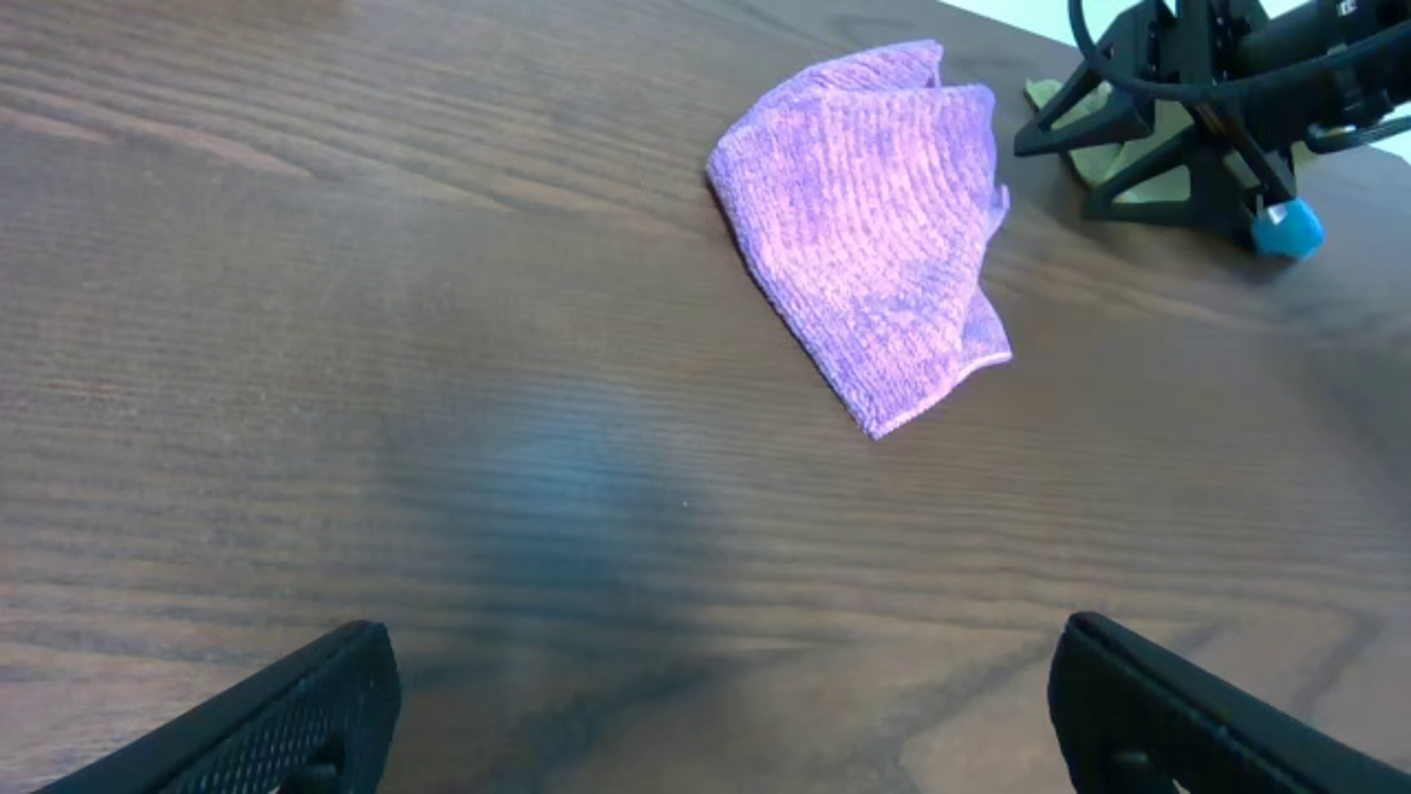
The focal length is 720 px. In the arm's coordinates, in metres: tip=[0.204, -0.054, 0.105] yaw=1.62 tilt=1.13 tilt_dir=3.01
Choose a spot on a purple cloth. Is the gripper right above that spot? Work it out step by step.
Purple cloth: pixel (849, 168)
Going straight down, the gripper lands at: (544, 786)
Error right in the picture ~ 0.095 m
Error up in the picture ~ 0.251 m
Picture right, in the arm's axes = (cos(yaw), sin(yaw)) = (cos(1.62), sin(1.62)) = (-0.049, 0.999)
Picture up, in the arm's axes = (-sin(yaw), cos(yaw)) = (-0.999, -0.049)
Move = error right * picture right + error up * picture up = 0.095 * (-0.049, 0.999) + 0.251 * (-0.999, -0.049) = (-0.255, 0.083) m
Target = tip + move = (0.204, -0.054) + (-0.255, 0.083) = (-0.051, 0.029) m
Distance to move = sqrt((-0.255)**2 + 0.083**2) = 0.268 m
Lined up (within 0.02 m)? 0.268 >= 0.02, so no
